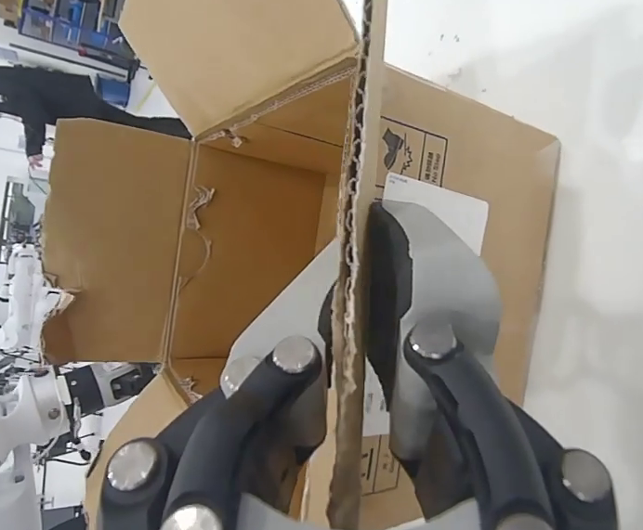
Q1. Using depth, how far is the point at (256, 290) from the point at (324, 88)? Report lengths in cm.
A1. 29.4 cm

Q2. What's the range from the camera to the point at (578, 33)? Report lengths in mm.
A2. 259 mm

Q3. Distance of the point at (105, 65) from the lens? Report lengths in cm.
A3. 532.5 cm

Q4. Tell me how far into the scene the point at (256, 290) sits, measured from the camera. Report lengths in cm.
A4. 49.4 cm

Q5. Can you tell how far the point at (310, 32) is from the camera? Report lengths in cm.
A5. 20.9 cm

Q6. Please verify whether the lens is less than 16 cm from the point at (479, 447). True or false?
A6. true

